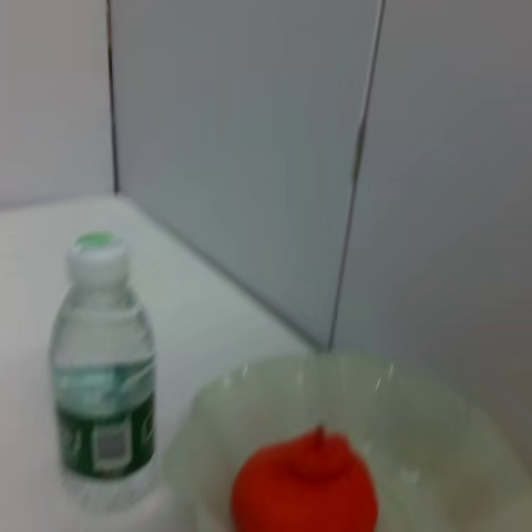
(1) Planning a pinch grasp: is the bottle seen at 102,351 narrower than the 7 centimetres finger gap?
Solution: Yes.
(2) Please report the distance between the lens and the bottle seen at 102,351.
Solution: 36.9 centimetres.
